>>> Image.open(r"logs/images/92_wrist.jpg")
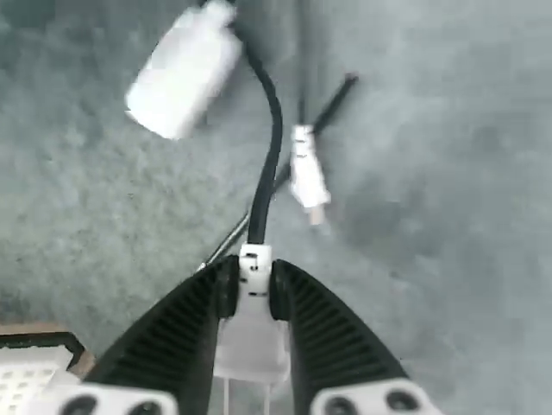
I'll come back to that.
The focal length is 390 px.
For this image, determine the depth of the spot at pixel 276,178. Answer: approx. 20.9 centimeters
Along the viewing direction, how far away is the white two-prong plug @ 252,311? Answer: approx. 12.5 centimeters
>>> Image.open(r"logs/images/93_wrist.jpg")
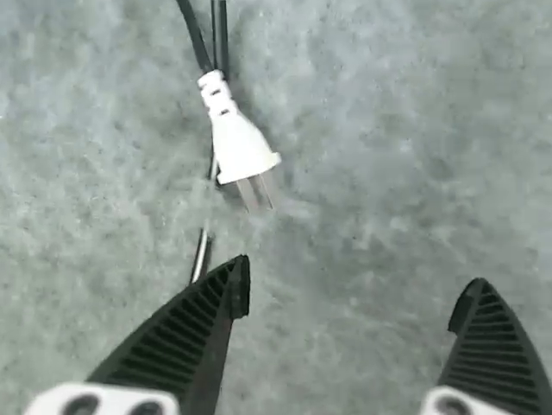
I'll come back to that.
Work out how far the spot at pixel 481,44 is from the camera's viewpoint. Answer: approx. 16.4 centimeters
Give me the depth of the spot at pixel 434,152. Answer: approx. 16.5 centimeters
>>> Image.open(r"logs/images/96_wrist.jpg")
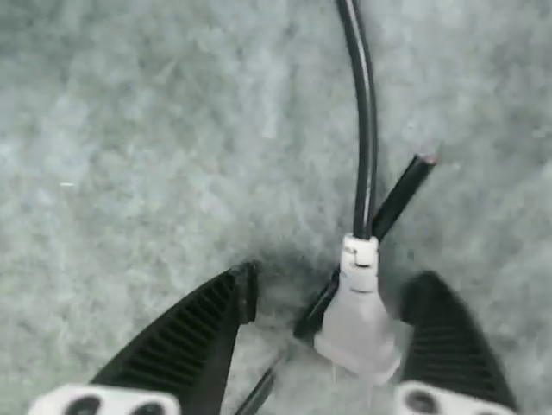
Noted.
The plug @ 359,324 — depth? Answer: approx. 10.5 centimeters
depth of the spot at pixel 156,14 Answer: approx. 9.2 centimeters
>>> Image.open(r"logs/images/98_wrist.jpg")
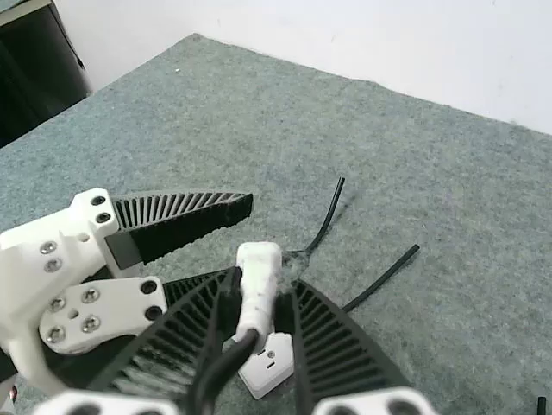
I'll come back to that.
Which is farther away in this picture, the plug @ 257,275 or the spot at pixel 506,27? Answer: the spot at pixel 506,27
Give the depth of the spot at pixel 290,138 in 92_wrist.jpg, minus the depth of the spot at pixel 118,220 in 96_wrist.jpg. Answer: 9.8 centimeters
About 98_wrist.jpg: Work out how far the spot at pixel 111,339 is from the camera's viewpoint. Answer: approx. 12.9 centimeters
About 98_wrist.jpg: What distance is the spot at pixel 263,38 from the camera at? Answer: approx. 61.1 centimeters
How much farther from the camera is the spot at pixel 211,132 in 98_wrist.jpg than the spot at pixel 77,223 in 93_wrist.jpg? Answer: 35.8 centimeters
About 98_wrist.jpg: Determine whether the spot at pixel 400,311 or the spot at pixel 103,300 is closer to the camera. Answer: the spot at pixel 103,300
